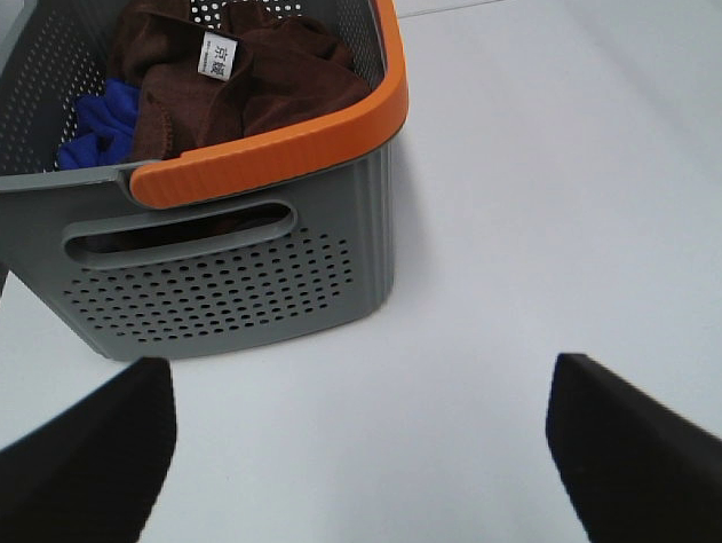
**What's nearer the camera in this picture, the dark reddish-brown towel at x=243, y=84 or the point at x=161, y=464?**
That would be the point at x=161, y=464.

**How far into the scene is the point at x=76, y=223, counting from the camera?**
Approximately 0.287 metres.

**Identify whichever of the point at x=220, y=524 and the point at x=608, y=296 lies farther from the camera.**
The point at x=608, y=296 is deeper.

